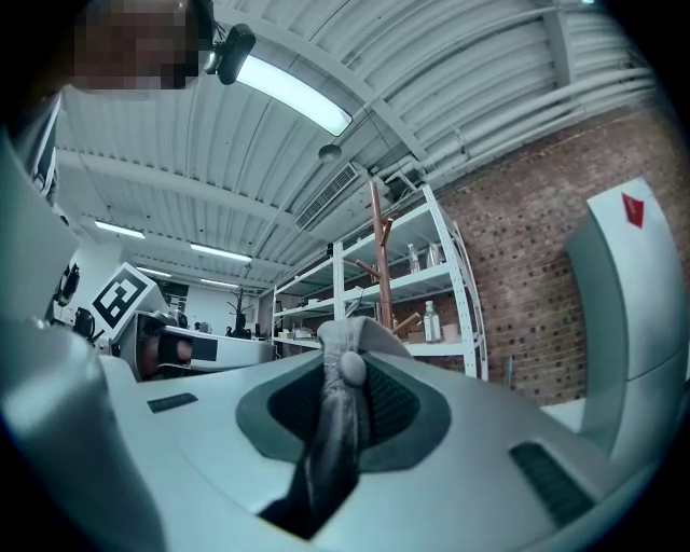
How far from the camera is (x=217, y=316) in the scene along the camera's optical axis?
4.927 meters

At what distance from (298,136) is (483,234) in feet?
6.497

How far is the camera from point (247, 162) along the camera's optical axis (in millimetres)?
1504

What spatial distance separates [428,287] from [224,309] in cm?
661.3

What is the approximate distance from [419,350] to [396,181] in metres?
1.656

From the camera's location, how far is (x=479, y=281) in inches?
44.78

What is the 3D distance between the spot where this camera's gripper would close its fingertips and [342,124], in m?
1.416

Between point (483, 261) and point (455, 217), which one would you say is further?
point (455, 217)

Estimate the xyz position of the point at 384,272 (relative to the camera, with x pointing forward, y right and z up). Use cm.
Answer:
(50.2, 12.1, 0.1)

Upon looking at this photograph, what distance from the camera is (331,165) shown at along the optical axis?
169.5 centimetres

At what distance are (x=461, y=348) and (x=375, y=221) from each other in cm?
70.8

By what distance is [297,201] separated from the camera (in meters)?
2.250

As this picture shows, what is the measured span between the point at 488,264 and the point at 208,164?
3116mm

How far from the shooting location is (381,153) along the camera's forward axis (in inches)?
61.03

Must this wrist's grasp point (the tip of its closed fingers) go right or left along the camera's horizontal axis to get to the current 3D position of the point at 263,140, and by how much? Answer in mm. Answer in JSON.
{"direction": "left", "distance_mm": 844}

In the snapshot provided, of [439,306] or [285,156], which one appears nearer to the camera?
[439,306]

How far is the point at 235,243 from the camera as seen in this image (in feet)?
10.462

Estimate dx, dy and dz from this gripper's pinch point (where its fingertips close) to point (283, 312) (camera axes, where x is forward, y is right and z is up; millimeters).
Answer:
(2344, -990, -575)

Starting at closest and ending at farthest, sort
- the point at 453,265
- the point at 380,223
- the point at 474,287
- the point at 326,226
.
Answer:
the point at 380,223, the point at 453,265, the point at 474,287, the point at 326,226

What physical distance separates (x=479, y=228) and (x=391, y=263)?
94.6cm

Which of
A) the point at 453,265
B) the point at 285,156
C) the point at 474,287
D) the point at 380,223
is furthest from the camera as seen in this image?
the point at 285,156

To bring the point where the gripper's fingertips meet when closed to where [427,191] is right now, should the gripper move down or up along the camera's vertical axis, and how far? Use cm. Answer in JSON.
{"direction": "up", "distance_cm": 58.5}

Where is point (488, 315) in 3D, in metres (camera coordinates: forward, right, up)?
(1.027, 1.136, -0.341)

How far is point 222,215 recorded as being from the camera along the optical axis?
2308mm

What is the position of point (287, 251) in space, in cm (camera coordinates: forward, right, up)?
(373.9, -139.5, 49.7)

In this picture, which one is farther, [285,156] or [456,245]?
[285,156]

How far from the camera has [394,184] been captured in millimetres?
1691
